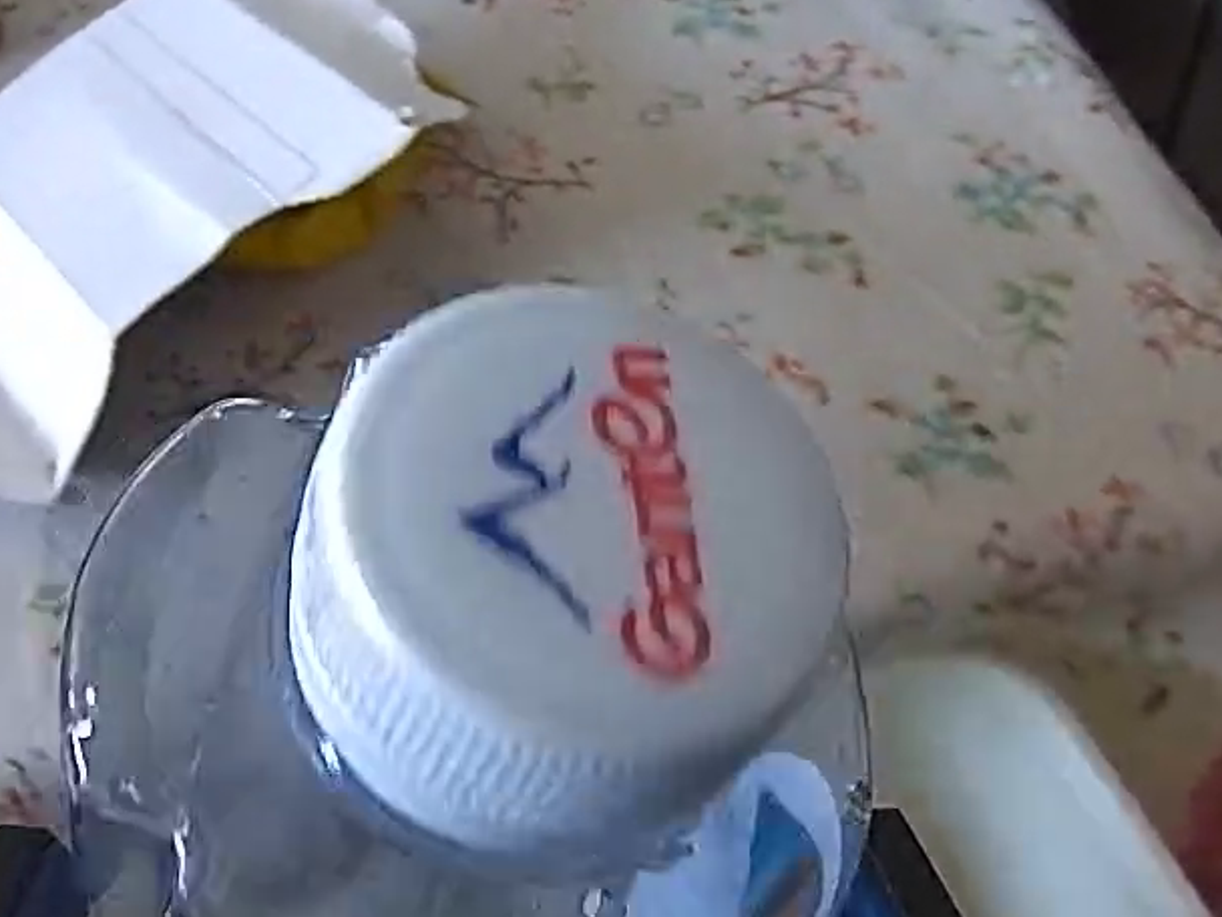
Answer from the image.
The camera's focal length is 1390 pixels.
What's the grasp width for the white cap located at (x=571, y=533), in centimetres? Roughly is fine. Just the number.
4
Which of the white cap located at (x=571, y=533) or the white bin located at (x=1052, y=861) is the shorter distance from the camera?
white cap
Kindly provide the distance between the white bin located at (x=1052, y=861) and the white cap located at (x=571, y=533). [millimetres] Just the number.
329
